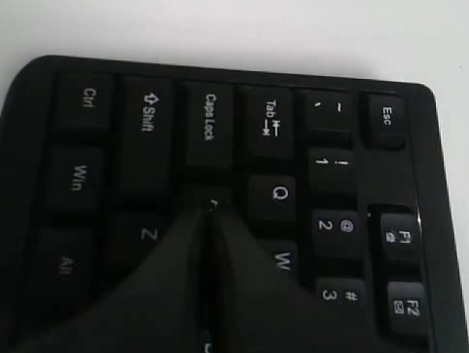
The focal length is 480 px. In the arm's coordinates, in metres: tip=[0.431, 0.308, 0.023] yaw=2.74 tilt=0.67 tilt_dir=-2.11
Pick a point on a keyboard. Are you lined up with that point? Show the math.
Keyboard: at (328, 163)
Going straight down, the gripper lands at: (191, 267)
Gap right in the image ~ 0.039 m
Gap up in the image ~ 0.032 m
Image right, in the arm's axes = (cos(yaw), sin(yaw)) = (cos(2.74), sin(2.74)) = (-0.920, 0.391)
Image up, in the arm's axes = (-sin(yaw), cos(yaw)) = (-0.391, -0.920)
Move = gap right * image right + gap up * image up = 0.039 * (-0.920, 0.391) + 0.032 * (-0.391, -0.920) = (-0.048, -0.014) m
New position = tip + move = (0.431, 0.308) + (-0.048, -0.014) = (0.383, 0.294) m
Distance to move = sqrt((-0.048)**2 + (-0.014)**2) = 0.050 m
Lined up (within 0.02 m)? 0.050 >= 0.02, so no
